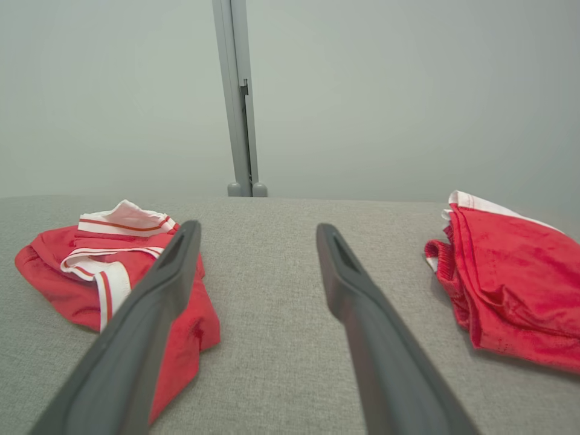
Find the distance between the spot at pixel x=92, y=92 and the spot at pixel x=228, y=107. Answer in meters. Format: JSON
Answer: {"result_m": 0.36}
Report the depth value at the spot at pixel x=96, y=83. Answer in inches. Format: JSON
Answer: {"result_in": 26}
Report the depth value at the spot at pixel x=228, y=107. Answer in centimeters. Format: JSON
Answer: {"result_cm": 68}
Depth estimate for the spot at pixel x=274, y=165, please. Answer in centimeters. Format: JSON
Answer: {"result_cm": 75}
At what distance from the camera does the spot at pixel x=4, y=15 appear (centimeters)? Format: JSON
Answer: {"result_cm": 60}
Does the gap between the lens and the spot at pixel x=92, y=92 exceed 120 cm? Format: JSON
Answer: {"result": false}
